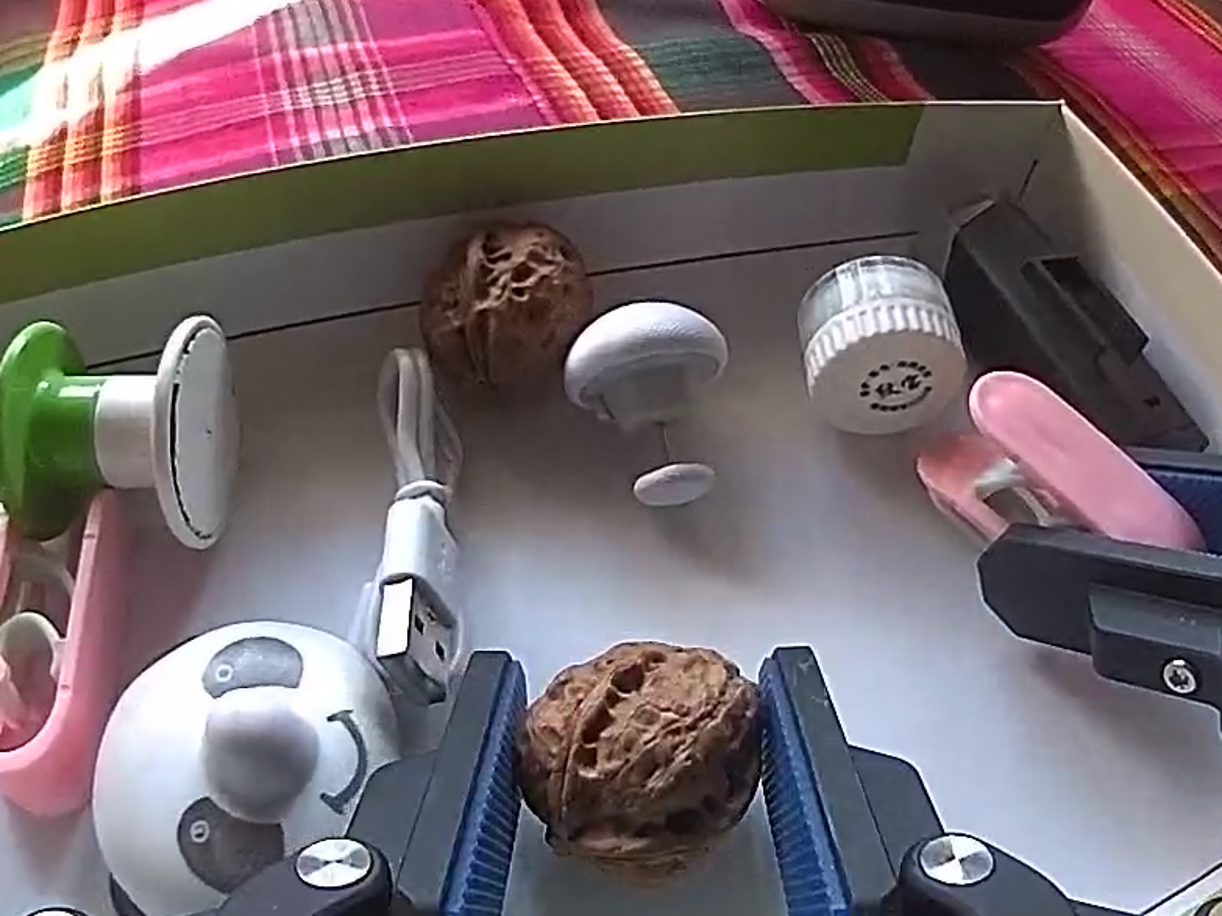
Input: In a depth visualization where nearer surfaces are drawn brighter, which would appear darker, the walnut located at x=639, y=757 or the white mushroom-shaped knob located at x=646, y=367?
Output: the white mushroom-shaped knob
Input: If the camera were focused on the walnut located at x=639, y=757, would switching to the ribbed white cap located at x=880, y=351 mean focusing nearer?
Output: no
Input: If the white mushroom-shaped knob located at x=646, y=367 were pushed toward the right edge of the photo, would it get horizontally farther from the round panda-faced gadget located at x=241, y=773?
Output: yes
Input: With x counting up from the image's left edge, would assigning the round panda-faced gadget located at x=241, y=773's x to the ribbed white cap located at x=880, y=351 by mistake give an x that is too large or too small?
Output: too small
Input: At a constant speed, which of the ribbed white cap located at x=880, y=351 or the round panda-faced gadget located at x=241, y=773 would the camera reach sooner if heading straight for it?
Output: the round panda-faced gadget
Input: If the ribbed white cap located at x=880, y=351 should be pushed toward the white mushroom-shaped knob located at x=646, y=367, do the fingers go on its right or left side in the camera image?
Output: right
